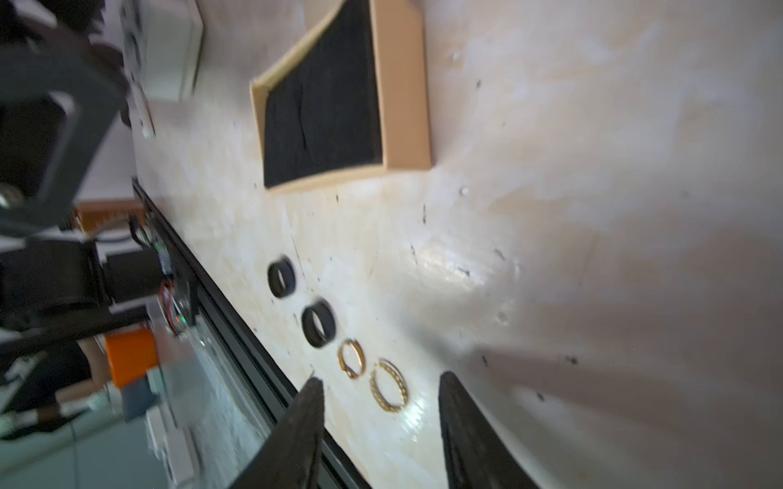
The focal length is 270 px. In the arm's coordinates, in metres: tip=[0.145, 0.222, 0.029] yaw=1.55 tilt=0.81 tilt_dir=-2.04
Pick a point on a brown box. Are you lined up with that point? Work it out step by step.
Brown box: at (398, 60)
Where the gripper would land, going straight down: (423, 360)
Offset right in the image ≈ 0.000 m
Offset up in the image ≈ 0.101 m
Image right, in the arm's axes = (cos(yaw), sin(yaw)) = (cos(1.55), sin(1.55)) = (0.021, 1.000)
Image up, in the arm's axes = (-sin(yaw), cos(yaw)) = (-1.000, 0.021)
Move = offset right × image right + offset up × image up = 0.000 × (0.021, 1.000) + 0.101 × (-1.000, 0.021) = (-0.101, 0.002) m
New position = tip + move = (0.145, 0.222) + (-0.101, 0.002) = (0.044, 0.224) m
Length of the move = √((-0.101)² + 0.002²) = 0.101 m
Lined up (within 0.02 m)? 0.101 ≥ 0.02, so no
